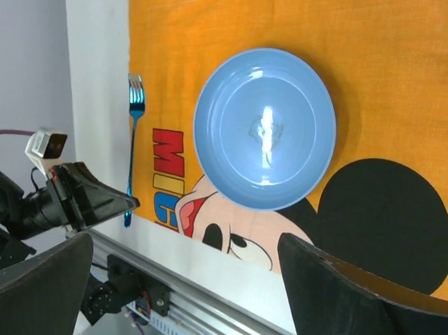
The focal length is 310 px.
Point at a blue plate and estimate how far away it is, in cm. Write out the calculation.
Pixel: (266, 120)
Edge pixels: (265, 49), (265, 209)
Size in pixels = 209 - 49 = 160 px
Actual size ≈ 19.4 cm
Depth = focal length × actual size / size in pixels = 310 × 19.4 / 160 = 37.6 cm
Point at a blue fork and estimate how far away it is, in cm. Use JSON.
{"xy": [136, 92], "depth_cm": 43.4}
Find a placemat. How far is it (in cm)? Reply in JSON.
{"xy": [374, 213], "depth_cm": 34.3}
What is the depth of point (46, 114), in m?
0.746
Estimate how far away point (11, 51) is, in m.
0.658
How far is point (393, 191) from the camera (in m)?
0.326
